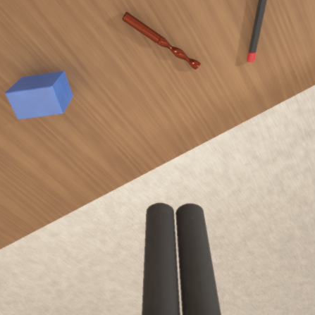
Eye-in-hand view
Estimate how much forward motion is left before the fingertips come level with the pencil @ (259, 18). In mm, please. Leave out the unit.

244

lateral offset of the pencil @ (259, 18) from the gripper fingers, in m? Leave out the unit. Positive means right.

0.103

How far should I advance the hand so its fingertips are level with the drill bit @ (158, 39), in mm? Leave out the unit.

242

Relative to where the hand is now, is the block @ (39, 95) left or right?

left

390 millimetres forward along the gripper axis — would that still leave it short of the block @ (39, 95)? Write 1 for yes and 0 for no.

0

